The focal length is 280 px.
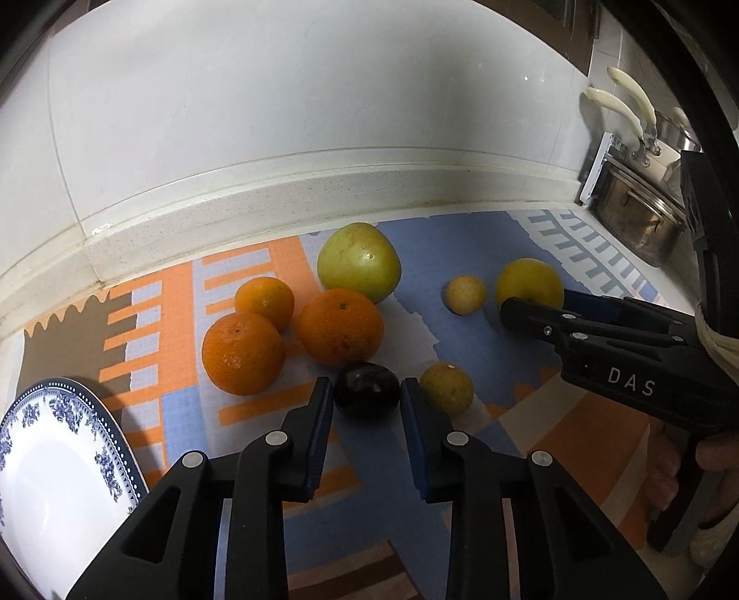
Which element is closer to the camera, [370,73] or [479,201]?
[370,73]

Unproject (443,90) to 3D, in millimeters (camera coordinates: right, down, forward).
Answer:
(74, -214, 203)

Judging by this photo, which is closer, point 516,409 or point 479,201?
point 516,409

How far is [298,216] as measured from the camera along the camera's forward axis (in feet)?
0.760

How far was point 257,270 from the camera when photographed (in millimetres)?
188

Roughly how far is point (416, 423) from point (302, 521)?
6.7cm

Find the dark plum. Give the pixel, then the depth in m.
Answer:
[366,391], 0.113 m

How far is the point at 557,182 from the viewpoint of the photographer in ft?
1.146

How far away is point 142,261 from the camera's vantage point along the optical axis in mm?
183

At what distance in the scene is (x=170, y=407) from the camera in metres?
0.118

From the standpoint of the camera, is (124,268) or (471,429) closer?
(471,429)

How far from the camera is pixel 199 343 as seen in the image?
14.7 cm

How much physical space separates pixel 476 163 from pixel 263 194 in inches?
9.33

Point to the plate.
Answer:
(42, 457)

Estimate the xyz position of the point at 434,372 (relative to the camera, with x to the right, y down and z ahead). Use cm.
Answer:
(3.1, 2.7, 12.5)

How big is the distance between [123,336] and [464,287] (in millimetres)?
230

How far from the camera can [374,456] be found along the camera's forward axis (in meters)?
0.116

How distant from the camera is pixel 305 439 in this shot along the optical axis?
0.077 m

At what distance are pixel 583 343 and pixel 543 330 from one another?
0.043 metres
